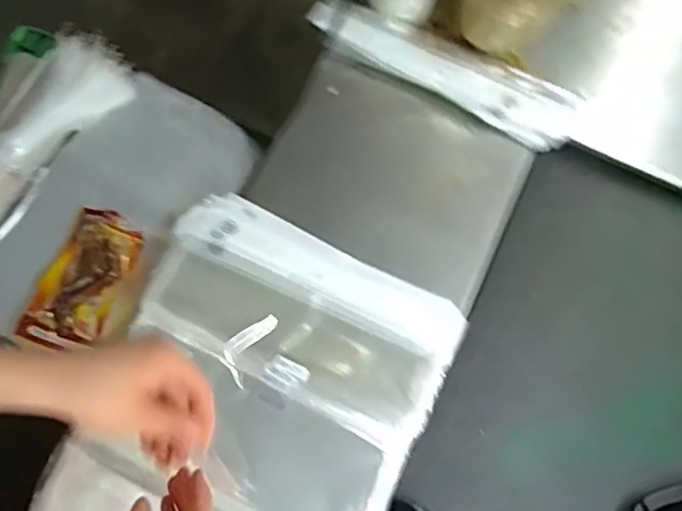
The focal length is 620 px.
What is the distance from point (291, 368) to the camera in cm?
56.2

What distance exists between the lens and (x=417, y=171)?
65.9cm

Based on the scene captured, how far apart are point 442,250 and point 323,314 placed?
0.460 ft

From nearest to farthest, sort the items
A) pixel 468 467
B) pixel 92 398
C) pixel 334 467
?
pixel 92 398 → pixel 334 467 → pixel 468 467

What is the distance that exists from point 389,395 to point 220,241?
21.2 centimetres

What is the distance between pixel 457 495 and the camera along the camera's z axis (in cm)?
60.2

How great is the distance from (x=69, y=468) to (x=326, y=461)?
0.761 ft

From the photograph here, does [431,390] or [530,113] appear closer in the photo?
[431,390]

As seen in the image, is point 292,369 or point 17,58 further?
point 17,58

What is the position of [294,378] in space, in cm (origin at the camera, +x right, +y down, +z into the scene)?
(-4.5, 11.2, 56.1)

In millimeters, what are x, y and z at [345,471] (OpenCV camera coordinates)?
(0, 193, 556)

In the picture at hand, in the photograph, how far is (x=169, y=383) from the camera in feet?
1.26

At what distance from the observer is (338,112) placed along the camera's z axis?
661 mm

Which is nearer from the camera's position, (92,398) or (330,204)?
(92,398)

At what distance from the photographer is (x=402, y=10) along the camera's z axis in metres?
0.68

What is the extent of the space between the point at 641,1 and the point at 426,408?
1.771 ft

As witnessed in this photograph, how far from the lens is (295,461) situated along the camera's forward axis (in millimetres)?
558

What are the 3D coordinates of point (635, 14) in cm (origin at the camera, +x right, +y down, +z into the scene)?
(32.4, -27.5, 80.6)

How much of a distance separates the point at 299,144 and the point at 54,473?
1.311ft

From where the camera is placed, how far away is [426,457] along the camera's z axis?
0.61 m

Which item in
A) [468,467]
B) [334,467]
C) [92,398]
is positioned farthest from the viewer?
[468,467]

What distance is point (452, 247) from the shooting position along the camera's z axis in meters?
0.64

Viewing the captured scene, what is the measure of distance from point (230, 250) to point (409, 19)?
1.030 feet
